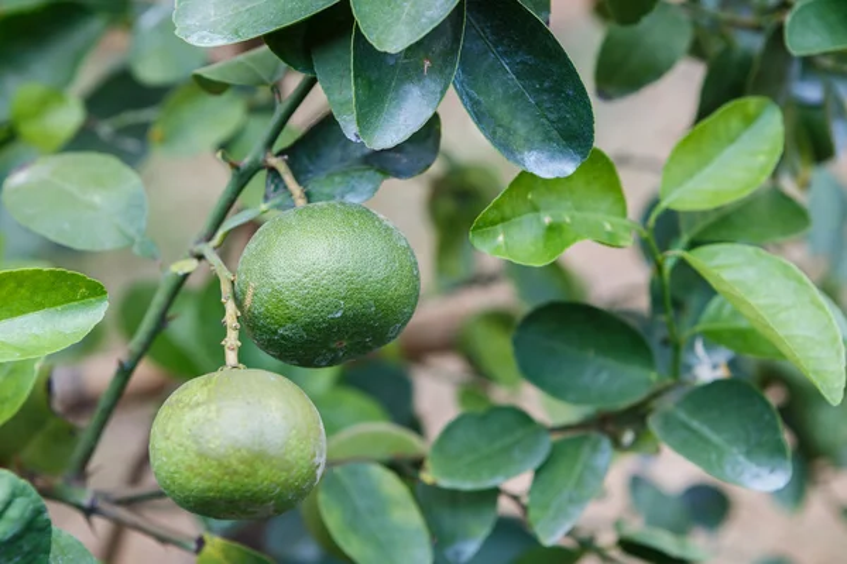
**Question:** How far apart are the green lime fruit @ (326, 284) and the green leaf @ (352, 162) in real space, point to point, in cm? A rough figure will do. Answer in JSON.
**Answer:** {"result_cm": 6}

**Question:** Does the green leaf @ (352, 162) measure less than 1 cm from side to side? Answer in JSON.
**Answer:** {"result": false}

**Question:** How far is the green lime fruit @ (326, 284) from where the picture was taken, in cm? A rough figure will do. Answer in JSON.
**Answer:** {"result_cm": 37}

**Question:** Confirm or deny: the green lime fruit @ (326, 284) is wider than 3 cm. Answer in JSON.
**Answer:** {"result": true}

